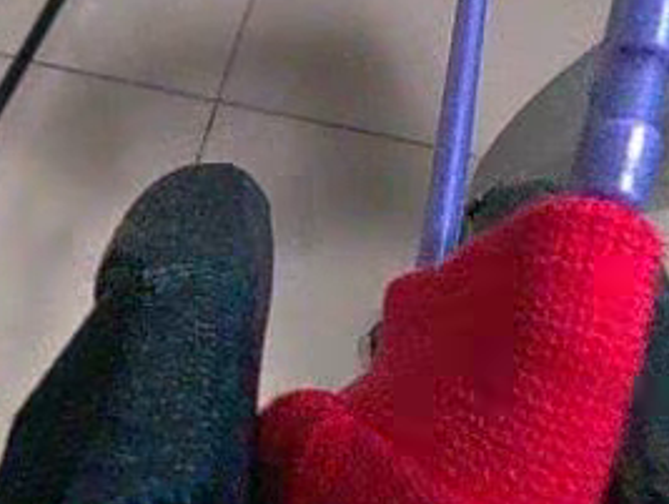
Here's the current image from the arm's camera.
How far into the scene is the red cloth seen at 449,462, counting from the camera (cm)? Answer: I'd estimate 6.3 cm.
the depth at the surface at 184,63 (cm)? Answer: Roughly 107.0 cm from the viewpoint.
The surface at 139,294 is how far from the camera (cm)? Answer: The surface at 139,294 sits about 7.1 cm away.
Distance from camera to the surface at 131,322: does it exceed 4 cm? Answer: yep
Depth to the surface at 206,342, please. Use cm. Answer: Looks like 6.8 cm.
